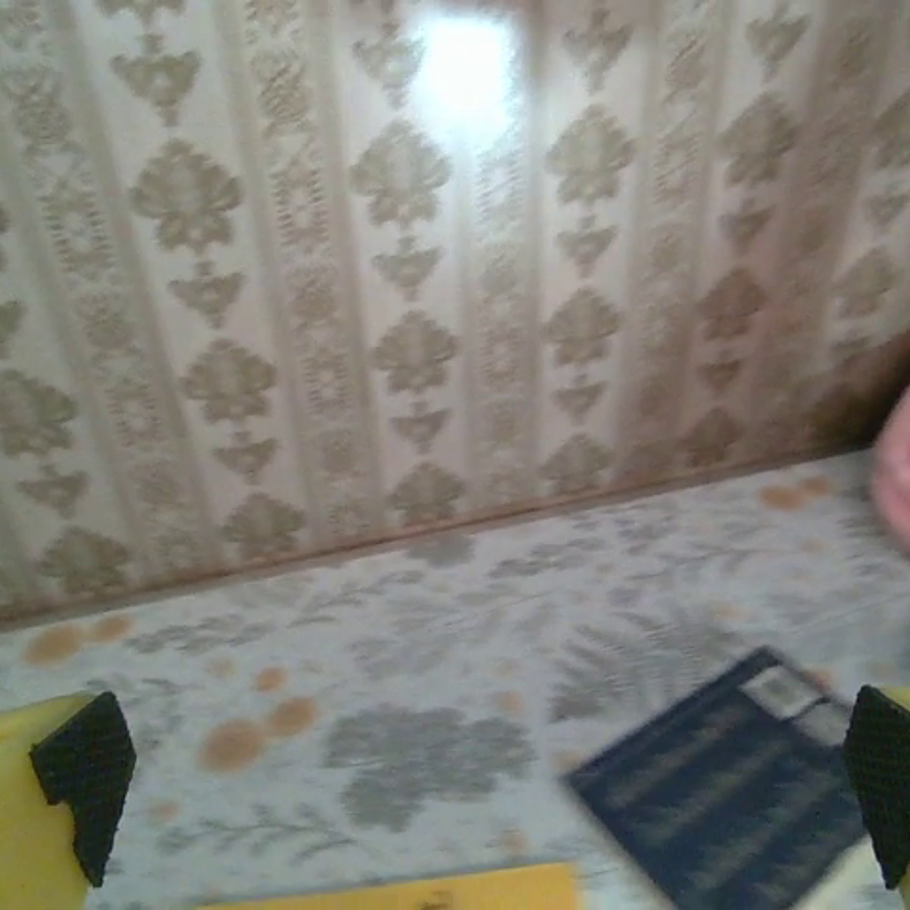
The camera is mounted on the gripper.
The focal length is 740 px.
Operator question: is the dark book to the gripper's left in this view? Write 1 for yes and 0 for no. -> 0
What's the depth to the dark book? Use centimeters. A rough figure will do. Digits only. -> 42
Does pointing the jaws straight at the dark book require an upward or a downward shift in the gripper camera image? -> down
